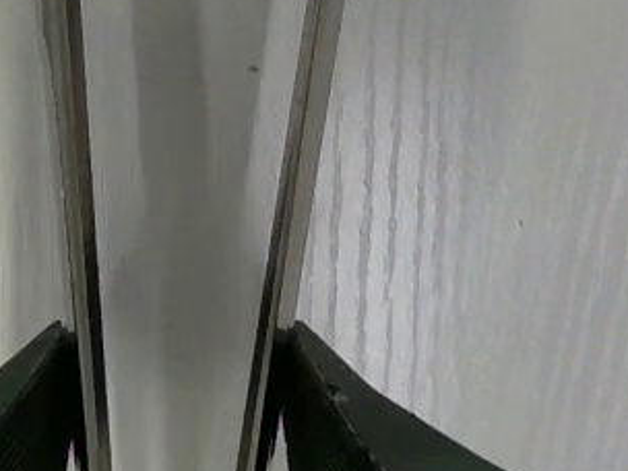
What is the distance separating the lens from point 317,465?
103 mm

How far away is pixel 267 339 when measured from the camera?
0.533ft

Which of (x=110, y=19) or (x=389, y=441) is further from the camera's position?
(x=110, y=19)

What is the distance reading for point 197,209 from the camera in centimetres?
15.2

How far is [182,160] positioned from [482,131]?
0.056 meters

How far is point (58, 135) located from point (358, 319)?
0.224ft

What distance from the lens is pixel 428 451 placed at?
0.301ft

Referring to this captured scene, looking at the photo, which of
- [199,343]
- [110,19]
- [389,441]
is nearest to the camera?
[389,441]

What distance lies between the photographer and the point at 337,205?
156 millimetres

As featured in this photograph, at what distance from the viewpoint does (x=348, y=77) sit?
150 millimetres

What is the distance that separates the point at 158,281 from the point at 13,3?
0.058 meters

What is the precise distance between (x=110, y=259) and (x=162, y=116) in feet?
0.096

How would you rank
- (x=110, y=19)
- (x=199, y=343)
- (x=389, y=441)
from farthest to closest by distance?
(x=199, y=343)
(x=110, y=19)
(x=389, y=441)

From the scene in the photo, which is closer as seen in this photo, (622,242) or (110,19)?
(110,19)

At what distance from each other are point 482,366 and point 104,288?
0.078 meters

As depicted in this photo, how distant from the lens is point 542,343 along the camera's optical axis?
0.172m

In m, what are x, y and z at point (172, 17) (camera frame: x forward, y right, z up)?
(0.141, -0.025, 0.039)

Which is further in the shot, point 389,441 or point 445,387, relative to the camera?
point 445,387

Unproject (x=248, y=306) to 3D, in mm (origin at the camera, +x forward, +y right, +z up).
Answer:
(160, -13, -14)

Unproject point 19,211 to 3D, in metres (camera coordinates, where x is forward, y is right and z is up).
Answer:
(0.146, -0.055, 0.004)

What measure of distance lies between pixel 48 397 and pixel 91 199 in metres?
0.049

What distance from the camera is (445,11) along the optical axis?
0.149 meters

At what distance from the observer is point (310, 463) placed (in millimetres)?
108
